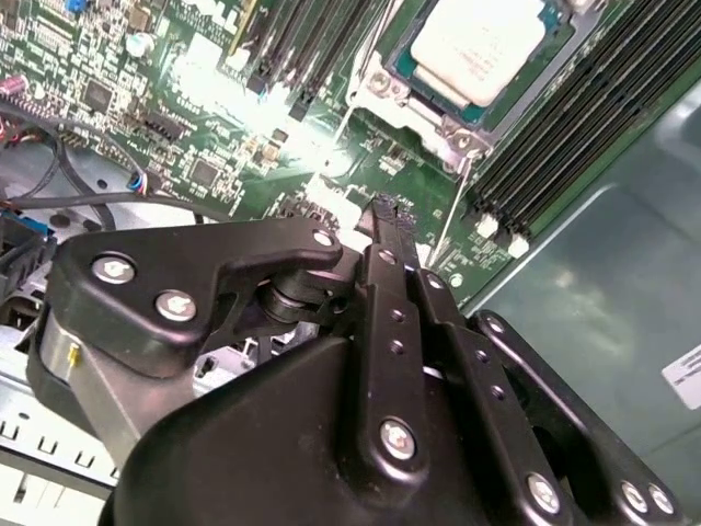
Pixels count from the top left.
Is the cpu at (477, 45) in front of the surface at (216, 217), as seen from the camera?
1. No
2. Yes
2. Yes

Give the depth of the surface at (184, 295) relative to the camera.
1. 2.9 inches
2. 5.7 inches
1. 2.9 inches

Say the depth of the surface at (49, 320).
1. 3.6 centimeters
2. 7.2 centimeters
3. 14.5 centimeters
2. 7.2 centimeters

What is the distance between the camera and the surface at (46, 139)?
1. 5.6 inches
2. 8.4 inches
2. 8.4 inches

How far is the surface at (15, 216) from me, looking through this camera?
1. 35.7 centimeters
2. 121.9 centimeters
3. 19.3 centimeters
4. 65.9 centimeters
3. 19.3 centimeters

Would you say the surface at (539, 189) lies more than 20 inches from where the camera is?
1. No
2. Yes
1. No

